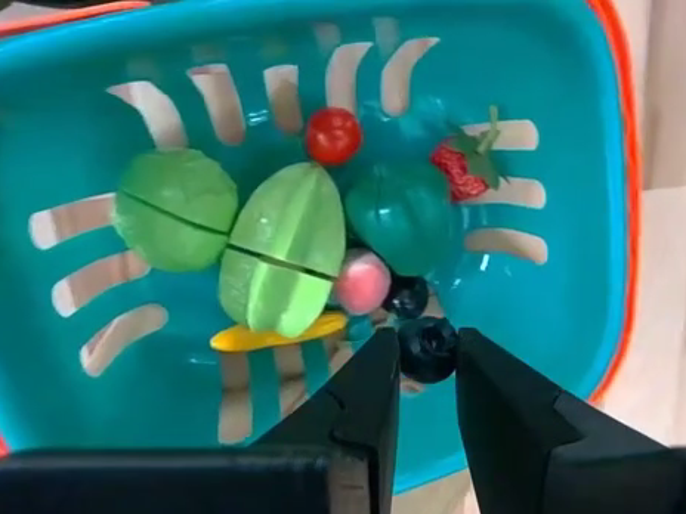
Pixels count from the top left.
gripper needs to line up with the teal tupperware — move left or right? left
Given that the teal tupperware won't move, must the dark round berry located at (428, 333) go left or right to reach it? left
Down or up in the picture: which way must the teal tupperware go to end up at the dark round berry? down
